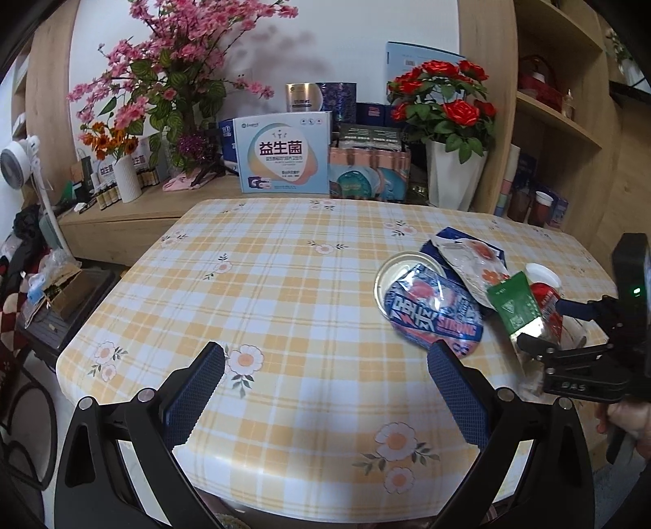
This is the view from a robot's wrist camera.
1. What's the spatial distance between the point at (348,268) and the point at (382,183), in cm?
Close to 30.5 centimetres.
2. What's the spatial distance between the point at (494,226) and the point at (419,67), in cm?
Close to 44.7 centimetres.
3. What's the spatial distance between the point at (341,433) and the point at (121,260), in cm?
Close to 111.9 centimetres.
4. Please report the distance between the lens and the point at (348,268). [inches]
Roughly 14.6 inches from the viewpoint.
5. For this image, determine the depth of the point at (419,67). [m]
I'd estimate 0.442 metres.
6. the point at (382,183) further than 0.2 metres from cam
Yes
